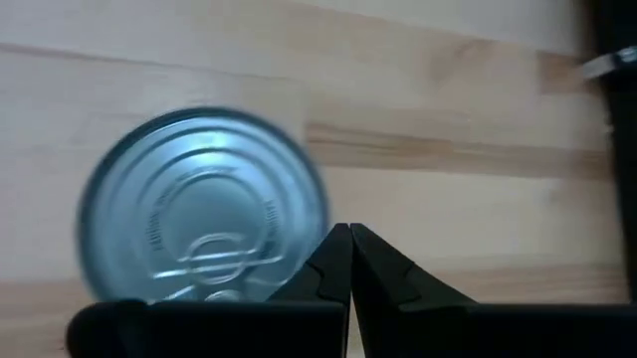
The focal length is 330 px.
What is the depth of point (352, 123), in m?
0.170
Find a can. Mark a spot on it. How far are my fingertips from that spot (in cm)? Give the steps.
Where the fingertips would meet: at (349, 235), depth ≈ 10.9 cm
Can: at (204, 220), depth ≈ 14.1 cm
Forward = object depth − fingertip depth = 14.1 − 10.9 = 3.2 cm
Right of the fingertips ≈ -6.0 cm
Down from the fingertips ≈ -0.1 cm
Straight-line distance = √(forward² + right² + down²) = √(3.2² + (-6.0)² + (-0.1)²) = 6.8 cm
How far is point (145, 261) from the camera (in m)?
0.134
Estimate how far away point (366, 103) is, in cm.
17.3
